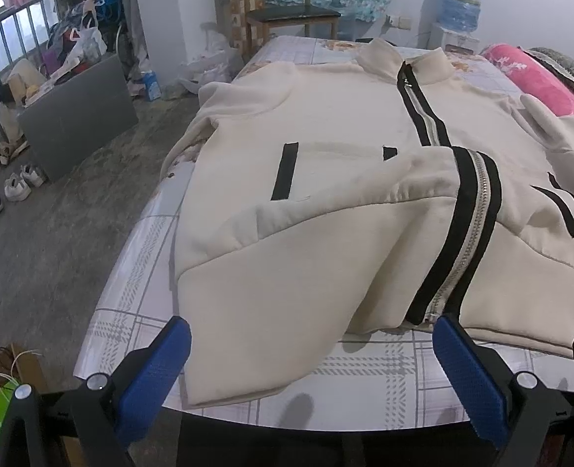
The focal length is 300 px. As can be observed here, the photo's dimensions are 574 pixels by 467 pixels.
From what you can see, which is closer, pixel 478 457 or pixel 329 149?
pixel 478 457

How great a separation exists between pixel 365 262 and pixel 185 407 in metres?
0.147

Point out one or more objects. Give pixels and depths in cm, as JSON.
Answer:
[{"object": "table", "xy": [389, 380], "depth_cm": 16.9}]

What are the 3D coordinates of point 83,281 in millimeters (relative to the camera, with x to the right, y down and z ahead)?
(-647, 148, 796)

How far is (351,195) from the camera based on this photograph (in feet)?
0.596

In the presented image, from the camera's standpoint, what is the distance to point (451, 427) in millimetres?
145

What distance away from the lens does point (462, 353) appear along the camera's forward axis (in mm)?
78

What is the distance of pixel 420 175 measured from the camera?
0.617 feet

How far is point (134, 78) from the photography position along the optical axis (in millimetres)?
1550

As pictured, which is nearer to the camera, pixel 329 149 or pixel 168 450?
pixel 329 149

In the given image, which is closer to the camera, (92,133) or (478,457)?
(478,457)

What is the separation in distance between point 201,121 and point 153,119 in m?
1.285

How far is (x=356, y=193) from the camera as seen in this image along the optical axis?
0.598 feet

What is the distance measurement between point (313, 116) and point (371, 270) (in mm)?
239

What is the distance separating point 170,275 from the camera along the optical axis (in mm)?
226

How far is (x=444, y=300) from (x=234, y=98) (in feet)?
1.136

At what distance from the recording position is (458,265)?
176 mm

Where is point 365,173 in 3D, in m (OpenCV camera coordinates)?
(0.050, -0.039, 0.188)
